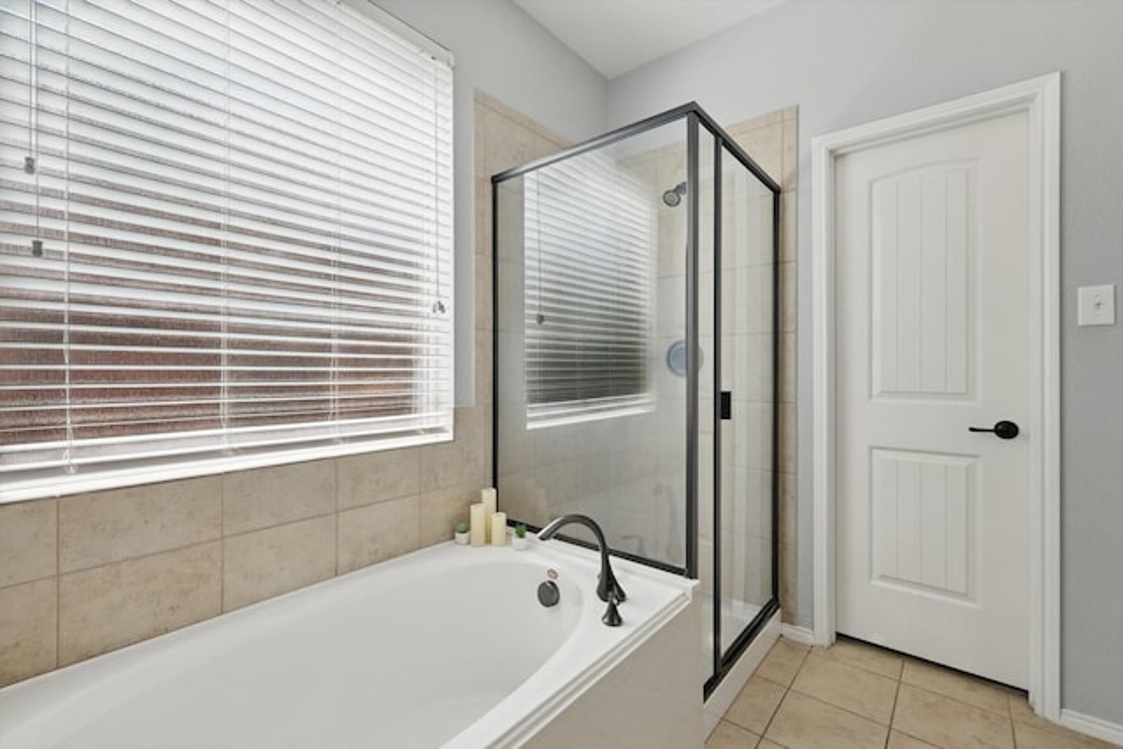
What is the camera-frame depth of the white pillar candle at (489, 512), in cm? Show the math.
Edges: (489, 486), (489, 544)
Real span across the view ≈ 21.2 cm
Span in pixels = 544 - 486 = 58 px
Focal length ≈ 510 px
Depth = focal length · real span / span in pixels = 510 · 21.2 / 58 = 186.4 cm
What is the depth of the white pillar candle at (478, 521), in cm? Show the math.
Edges: (479, 502), (478, 546)
Real span across the view ≈ 16.0 cm
Span in pixels = √((479 - 478)² + (546 - 502)²) = 44 px
Depth = focal length · real span / span in pixels = 510 · 16.0 / 44 = 185.5 cm
